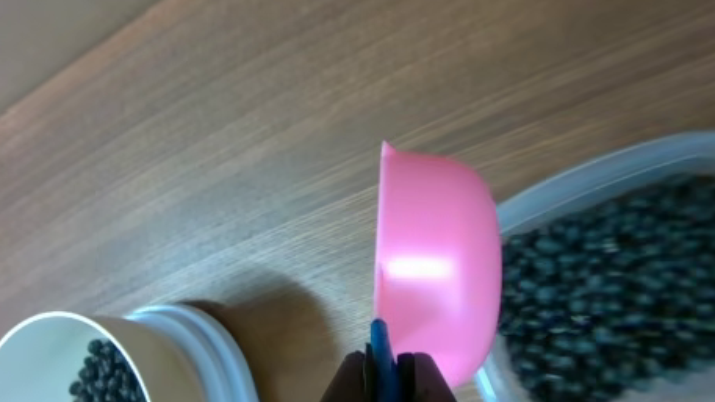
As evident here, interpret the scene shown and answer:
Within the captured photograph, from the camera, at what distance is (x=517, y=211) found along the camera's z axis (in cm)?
23.7

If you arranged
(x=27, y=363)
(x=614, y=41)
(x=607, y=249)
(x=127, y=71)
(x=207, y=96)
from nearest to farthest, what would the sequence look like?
(x=607, y=249) → (x=614, y=41) → (x=27, y=363) → (x=207, y=96) → (x=127, y=71)

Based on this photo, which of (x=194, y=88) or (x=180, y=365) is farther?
(x=194, y=88)

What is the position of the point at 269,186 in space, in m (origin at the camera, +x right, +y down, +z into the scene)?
(-0.064, -0.011, 0.381)

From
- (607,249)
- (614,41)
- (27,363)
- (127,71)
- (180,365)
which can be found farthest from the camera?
(127,71)

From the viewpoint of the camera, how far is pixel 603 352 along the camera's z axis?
24.2 centimetres

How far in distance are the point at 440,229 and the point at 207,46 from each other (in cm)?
35.0

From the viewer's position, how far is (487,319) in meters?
0.129

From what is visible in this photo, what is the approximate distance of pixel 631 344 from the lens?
240 millimetres

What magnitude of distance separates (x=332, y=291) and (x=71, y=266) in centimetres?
26.2

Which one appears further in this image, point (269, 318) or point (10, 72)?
point (10, 72)

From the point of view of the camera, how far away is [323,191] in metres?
0.362

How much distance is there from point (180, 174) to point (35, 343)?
0.500ft

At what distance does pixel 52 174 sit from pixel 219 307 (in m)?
0.228

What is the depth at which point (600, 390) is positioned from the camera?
0.238 metres

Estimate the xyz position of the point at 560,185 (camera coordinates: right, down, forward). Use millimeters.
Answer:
(94, -7, 228)

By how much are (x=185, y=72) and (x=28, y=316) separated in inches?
10.68

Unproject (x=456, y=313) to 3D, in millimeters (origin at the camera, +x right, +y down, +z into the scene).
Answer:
(24, 28, 124)

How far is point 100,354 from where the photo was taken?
14.75 inches

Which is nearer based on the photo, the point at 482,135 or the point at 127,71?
the point at 482,135

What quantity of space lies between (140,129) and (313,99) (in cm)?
17.0

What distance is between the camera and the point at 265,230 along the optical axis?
0.380 m

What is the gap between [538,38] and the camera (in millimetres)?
305
